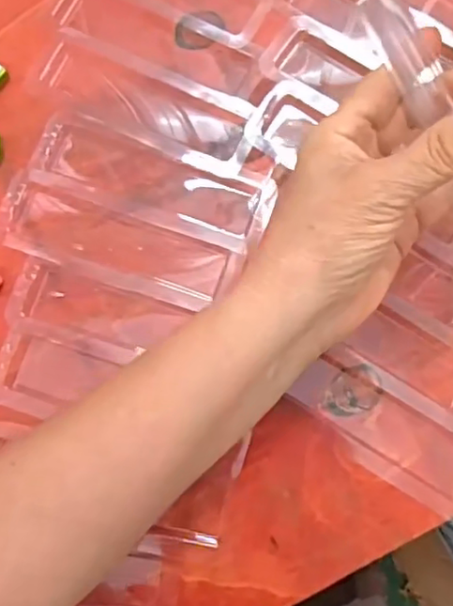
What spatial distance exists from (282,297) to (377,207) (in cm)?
5.0

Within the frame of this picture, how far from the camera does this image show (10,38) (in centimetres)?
35.8

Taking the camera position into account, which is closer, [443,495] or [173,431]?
[173,431]

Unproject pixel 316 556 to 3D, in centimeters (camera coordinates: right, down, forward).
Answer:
(4.6, 12.6, 31.9)

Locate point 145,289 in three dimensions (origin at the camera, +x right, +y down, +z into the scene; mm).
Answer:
(-45, -9, 340)

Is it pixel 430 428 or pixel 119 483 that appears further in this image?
pixel 430 428

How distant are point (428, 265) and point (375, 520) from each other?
0.136 meters

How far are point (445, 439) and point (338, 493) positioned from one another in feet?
0.209

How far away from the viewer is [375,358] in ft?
1.087

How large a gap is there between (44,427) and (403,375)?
0.186 metres

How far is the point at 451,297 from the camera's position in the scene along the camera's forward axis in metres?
0.331

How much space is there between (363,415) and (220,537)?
3.77 inches

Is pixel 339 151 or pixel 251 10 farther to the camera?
pixel 251 10

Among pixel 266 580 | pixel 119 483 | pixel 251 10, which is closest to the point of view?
pixel 119 483

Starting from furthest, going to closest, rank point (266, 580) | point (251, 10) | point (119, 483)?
point (251, 10)
point (266, 580)
point (119, 483)

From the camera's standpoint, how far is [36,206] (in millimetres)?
343

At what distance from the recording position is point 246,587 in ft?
1.045

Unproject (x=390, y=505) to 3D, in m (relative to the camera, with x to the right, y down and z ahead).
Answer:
(0.084, 0.102, 0.320)

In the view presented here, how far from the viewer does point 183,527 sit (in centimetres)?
31.9

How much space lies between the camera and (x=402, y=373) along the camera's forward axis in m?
0.329

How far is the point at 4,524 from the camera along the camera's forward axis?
0.233m

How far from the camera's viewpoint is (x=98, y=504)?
238 mm

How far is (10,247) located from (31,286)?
0.085ft
